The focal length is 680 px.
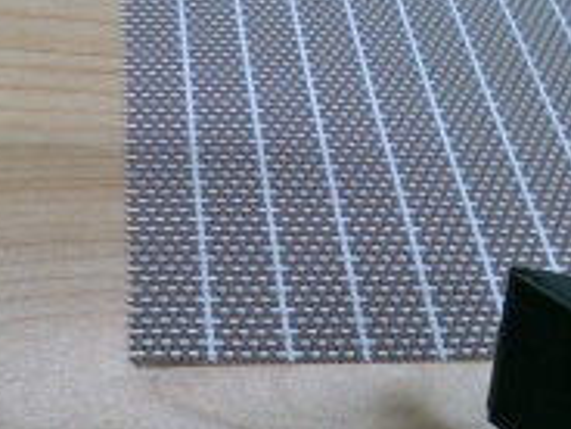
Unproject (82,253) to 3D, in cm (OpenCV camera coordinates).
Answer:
(-3.5, 0.7, 11.3)

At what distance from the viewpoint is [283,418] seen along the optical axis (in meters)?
0.10

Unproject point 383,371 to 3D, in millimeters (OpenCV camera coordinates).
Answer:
(15, 26, 113)

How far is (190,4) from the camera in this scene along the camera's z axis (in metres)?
0.15

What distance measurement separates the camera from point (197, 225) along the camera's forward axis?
0.12m

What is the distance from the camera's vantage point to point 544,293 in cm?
8.8

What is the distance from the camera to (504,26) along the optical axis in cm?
17.0

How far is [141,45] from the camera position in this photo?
0.474 feet

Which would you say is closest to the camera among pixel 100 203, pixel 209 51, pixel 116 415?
pixel 116 415

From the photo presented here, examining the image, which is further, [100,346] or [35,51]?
[35,51]

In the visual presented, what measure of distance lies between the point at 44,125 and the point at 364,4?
0.08 meters

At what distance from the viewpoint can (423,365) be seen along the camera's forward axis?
116 mm

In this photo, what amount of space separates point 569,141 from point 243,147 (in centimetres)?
6.8

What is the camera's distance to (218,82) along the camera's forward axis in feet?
0.47

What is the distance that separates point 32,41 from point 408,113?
0.08m

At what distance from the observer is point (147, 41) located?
145mm

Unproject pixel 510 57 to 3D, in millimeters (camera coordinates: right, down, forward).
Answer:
(49, -35, 164)

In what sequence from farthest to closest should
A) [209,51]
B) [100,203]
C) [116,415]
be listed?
[209,51] → [100,203] → [116,415]

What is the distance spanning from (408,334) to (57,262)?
61mm

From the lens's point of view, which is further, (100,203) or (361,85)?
(361,85)

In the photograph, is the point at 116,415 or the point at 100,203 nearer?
the point at 116,415

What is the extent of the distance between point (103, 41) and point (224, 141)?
0.119 ft
